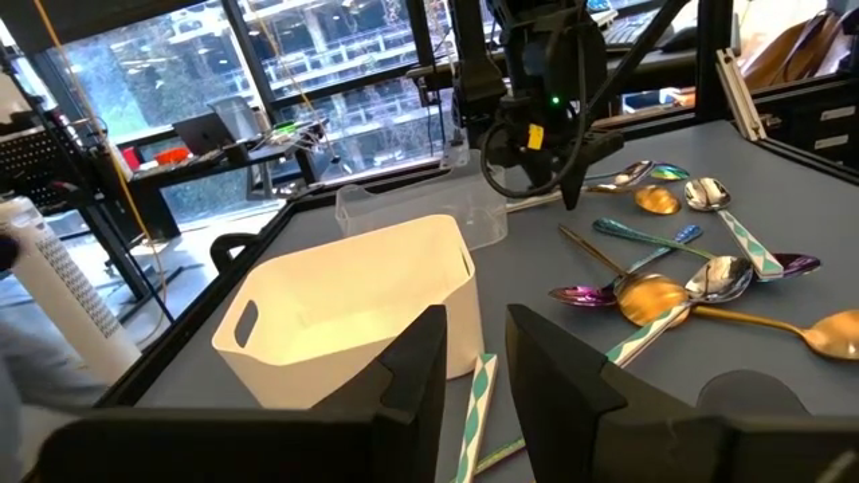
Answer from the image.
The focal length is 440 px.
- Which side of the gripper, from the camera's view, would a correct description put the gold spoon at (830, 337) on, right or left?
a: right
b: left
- a: right
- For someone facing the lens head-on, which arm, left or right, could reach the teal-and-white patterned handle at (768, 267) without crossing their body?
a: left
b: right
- a: left
